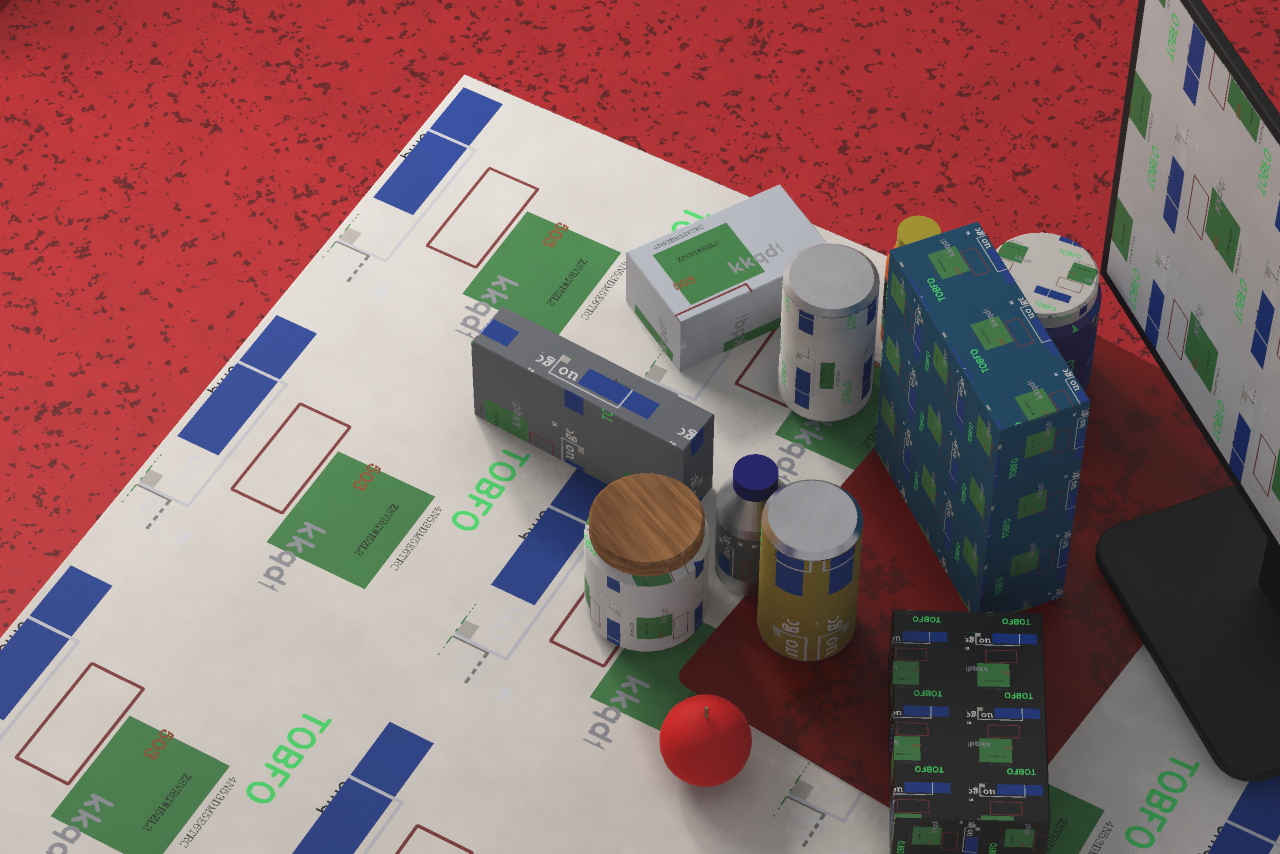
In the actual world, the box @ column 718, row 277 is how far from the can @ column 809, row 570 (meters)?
0.3 m
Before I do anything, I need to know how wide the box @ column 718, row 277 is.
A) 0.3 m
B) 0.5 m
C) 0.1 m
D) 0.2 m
C) 0.1 m
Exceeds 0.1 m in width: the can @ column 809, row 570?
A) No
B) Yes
A) No
